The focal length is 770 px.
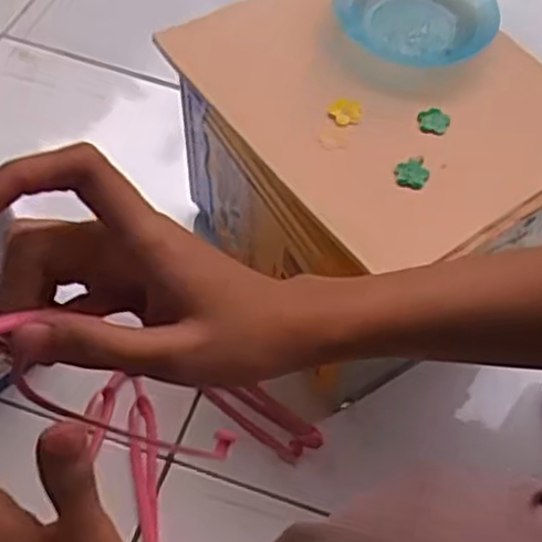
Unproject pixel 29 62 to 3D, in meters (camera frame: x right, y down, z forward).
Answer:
(-0.277, -0.241, 0.882)

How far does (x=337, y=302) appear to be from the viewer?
32.2 centimetres

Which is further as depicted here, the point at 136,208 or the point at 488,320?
the point at 488,320

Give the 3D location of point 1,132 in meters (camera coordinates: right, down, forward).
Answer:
(-0.328, -0.171, 0.948)

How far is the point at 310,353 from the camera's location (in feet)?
1.013

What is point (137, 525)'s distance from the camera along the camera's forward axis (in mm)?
635

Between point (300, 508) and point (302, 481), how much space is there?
0.022 metres

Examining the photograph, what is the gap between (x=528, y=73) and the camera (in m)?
0.567

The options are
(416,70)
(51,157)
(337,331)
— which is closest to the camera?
(51,157)

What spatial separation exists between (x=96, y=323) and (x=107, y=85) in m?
0.684

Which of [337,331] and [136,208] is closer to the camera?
[136,208]

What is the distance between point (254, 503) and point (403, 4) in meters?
0.424

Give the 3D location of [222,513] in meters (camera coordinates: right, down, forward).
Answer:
(-0.038, 0.195, 0.647)

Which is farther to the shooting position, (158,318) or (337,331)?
(337,331)

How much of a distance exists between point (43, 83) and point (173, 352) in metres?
0.716

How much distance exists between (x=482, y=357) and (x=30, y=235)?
200 millimetres

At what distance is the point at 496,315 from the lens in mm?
326

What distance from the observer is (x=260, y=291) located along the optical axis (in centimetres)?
30.5

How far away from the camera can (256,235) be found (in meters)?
0.620

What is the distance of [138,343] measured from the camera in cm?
26.7

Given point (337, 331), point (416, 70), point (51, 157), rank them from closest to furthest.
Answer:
point (51, 157) → point (337, 331) → point (416, 70)

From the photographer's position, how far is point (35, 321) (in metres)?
0.262

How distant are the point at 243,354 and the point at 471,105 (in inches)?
13.65
